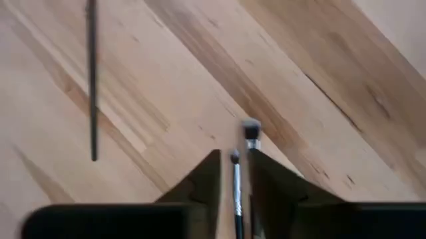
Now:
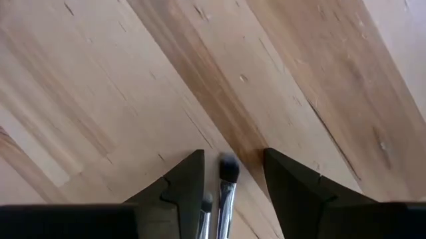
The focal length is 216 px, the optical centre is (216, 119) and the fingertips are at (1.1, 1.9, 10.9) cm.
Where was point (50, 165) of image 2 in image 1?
[134, 138]
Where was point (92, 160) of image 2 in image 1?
[158, 134]
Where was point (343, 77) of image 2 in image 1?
[331, 48]
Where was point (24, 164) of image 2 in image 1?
[121, 140]
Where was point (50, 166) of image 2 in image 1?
[134, 139]
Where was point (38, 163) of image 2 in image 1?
[128, 138]
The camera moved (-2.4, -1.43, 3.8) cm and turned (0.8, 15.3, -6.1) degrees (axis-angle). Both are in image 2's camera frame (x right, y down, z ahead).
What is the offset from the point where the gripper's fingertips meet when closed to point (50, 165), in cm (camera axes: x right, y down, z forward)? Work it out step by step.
Match in image 1: (134, 138)
Lens distortion: small
Without the rotation = (134, 138) rotated by (-0.8, -15.3, 6.1) degrees = (56, 131)
Shift in y = 131 - 165 = -34 px
Pixels from centre = 131 - 119 = 12 px
Depth = (focal length * move down - pixels from centre * move ahead) / shift = (216 * (-1.43) - 12 * 3.8) / (-34) = (-308.88 - 45.6) / (-34) = -354.48 / (-34) = 10.4 cm
Right of the camera = (x - centre x) * depth / focal length = (50 - 216) * 10.4 / 216 = -8.0 cm
Down from the camera = (y - centre y) * depth / focal length = (165 - 119) * 10.4 / 216 = 2.2 cm
Offset = (right, down, depth) - fingertips = (-8.0, 2.2, 10.4) - (1.1, 1.9, 10.9) = (-9.1, 0.3, -0.5) cm
Would closing now pinch that exact spot? no
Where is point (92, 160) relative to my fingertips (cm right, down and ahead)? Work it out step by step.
Match in image 1: (158, 134)
Lens distortion: small
Without the rotation = (158, 134) rotated by (-0.8, -15.3, 6.1) degrees = (88, 129)
Shift in y = 129 - 160 = -31 px
Pixels from centre = 129 - 119 = 10 px
Depth = (focal length * move down - pixels from centre * move ahead) / shift = (216 * (-1.43) - 10 * 3.8) / (-31) = (-308.88 - 38) / (-31) = -346.88 / (-31) = 11.2 cm
Right of the camera = (x - centre x) * depth / focal length = (92 - 216) * 11.2 / 216 = -6.4 cm
Down from the camera = (y - centre y) * depth / focal length = (160 - 119) * 11.2 / 216 = 2.1 cm
Offset = (right, down, depth) - fingertips = (-6.4, 2.1, 11.2) - (1.1, 1.9, 10.9) = (-7.5, 0.2, 0.3) cm
Would closing now pinch that exact spot? no
